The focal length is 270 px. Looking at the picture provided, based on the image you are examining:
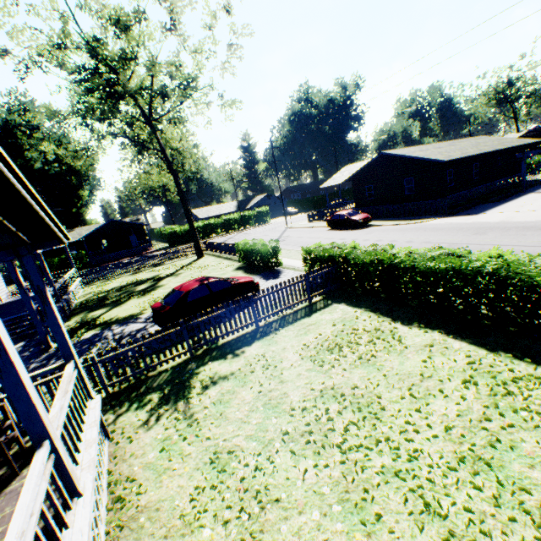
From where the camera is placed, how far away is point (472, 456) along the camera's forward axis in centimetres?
415

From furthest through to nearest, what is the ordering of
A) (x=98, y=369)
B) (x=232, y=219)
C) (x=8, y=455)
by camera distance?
(x=232, y=219), (x=98, y=369), (x=8, y=455)

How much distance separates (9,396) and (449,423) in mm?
6524

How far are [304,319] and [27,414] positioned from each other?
775cm

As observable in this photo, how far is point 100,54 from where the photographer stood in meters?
18.4

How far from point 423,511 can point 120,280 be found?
27616 mm

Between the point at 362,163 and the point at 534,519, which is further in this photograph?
the point at 362,163

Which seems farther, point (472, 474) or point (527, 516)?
point (472, 474)

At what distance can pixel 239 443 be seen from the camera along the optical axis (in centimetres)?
529

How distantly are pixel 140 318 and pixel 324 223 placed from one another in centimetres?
2569

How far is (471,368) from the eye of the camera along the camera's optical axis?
5.88 meters

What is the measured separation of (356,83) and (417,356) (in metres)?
82.8

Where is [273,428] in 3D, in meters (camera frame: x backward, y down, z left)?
(-5.46, 3.20, -0.06)

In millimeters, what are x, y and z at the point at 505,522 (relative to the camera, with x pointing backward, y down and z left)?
(-3330, 3106, -2888)

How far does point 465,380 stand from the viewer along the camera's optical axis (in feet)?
18.3

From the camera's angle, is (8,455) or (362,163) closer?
(8,455)

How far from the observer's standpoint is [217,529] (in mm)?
3941

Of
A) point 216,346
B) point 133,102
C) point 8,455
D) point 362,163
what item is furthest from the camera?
point 362,163

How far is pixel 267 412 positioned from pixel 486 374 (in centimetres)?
468

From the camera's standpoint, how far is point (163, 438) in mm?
5816

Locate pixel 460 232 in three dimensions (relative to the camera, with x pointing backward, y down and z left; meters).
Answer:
(-16.78, -2.33, -11.77)

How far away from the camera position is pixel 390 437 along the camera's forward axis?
4.76 meters

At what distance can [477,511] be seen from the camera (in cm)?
352
